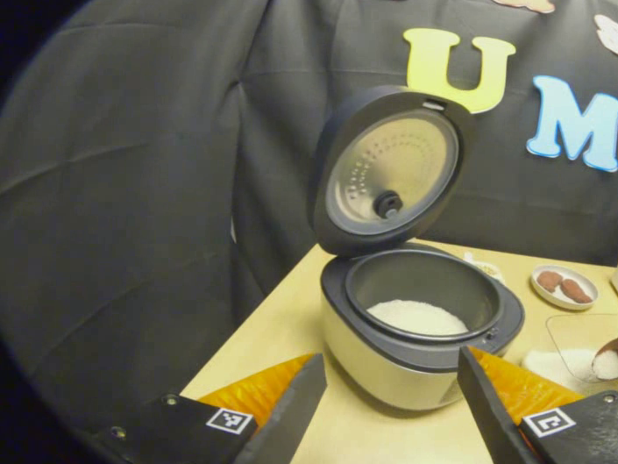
1. How big is the depth gap between pixel (296, 102) and pixel (318, 227), in centimetres? Just the number.
44.3
2. does pixel (365, 260) sit closer to the lens than pixel (294, 422) does
No
3. How far away from the viewer does pixel (571, 67) sit, in centimetres? Just the number.
43.0
4. Which is the more distant of pixel (372, 161) and pixel (567, 102)?
pixel (567, 102)
5. Estimate the true distance between pixel (294, 422) and pixel (365, 260). Answer in centimetres. Just the number.
31.8
6. For the log: distance between pixel (318, 227) and pixel (296, 102), in centimetres? Just the number.
63.4
